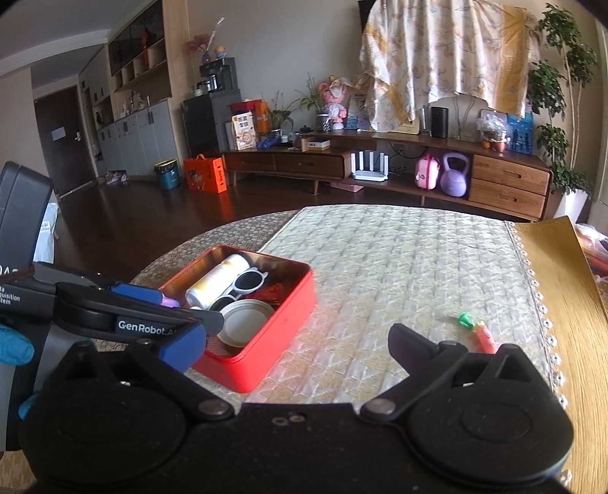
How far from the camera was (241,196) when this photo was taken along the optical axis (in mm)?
2223

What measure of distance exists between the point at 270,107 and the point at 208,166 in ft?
2.441

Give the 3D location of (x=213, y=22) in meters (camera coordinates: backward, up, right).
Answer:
(-1.926, 2.284, -0.820)

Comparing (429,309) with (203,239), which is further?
(203,239)

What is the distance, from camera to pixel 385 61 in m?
1.427

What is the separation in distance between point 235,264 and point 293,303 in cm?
13.5

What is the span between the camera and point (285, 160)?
2014 mm

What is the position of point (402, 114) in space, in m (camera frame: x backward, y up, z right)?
(-1.580, 0.939, 0.679)

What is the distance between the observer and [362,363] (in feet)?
1.005

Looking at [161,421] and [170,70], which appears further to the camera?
[170,70]

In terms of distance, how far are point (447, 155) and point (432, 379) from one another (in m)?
1.750

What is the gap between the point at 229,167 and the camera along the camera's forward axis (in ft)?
7.726

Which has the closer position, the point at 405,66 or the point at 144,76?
the point at 405,66

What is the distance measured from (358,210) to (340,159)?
4.182 ft

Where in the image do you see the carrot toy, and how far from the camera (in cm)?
(479, 333), 30.1 cm

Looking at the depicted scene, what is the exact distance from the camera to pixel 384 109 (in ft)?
5.353

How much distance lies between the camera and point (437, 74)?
1.312 m

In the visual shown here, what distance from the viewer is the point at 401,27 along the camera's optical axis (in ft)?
4.103
